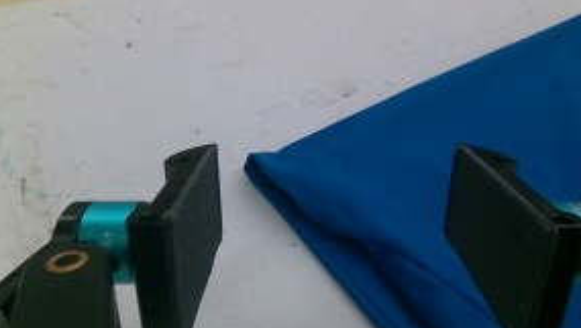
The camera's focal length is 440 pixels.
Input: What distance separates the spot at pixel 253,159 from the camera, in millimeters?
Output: 221 millimeters
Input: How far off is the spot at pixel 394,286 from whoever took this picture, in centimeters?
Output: 18.1 centimeters
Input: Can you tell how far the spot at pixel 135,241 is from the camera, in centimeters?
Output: 7.6 centimeters
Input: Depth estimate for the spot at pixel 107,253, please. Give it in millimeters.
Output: 72 millimeters
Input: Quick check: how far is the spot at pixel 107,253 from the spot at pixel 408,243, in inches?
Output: 5.5 inches
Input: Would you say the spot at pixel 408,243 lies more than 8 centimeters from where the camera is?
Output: yes
